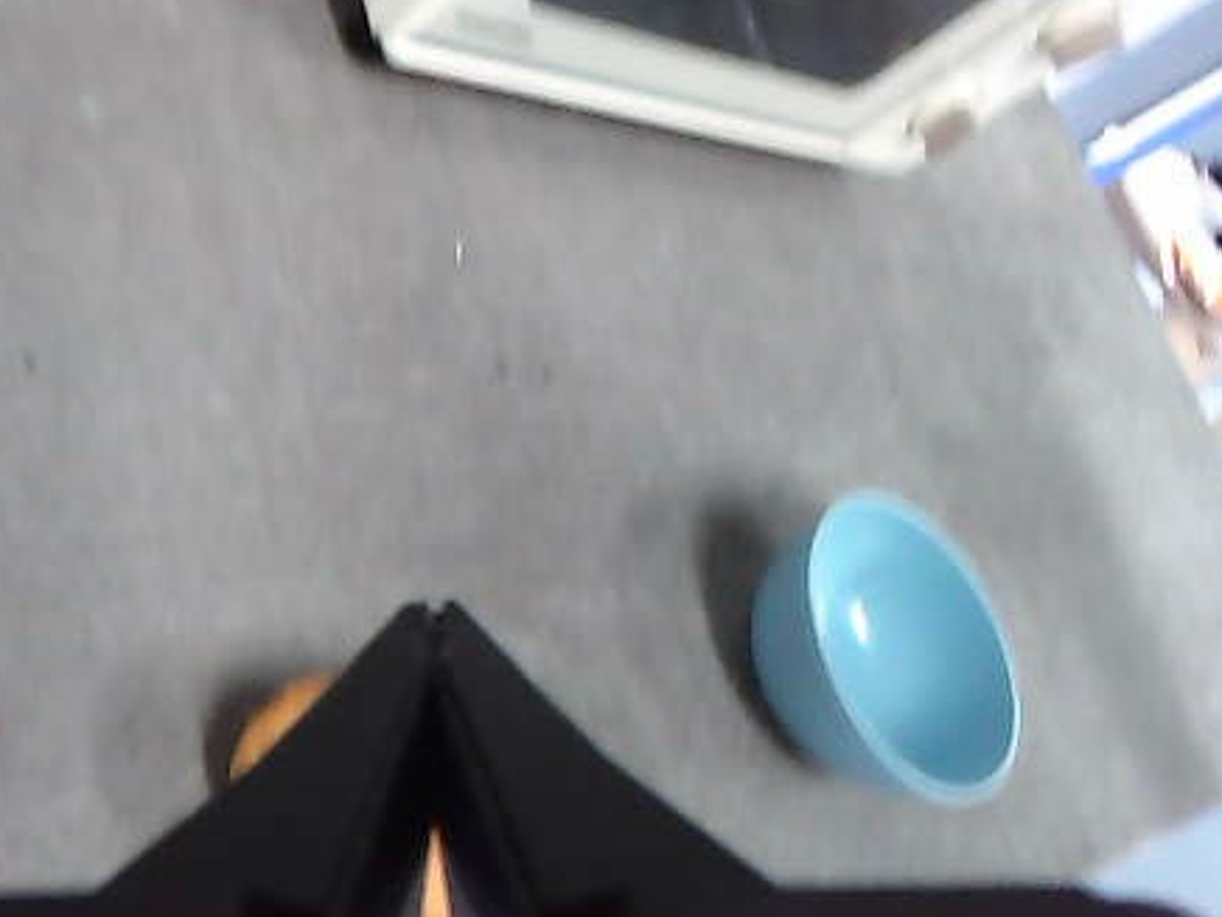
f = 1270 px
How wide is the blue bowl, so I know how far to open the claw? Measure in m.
The blue bowl: about 0.119 metres.

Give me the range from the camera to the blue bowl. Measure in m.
The camera is 0.554 metres from the blue bowl.

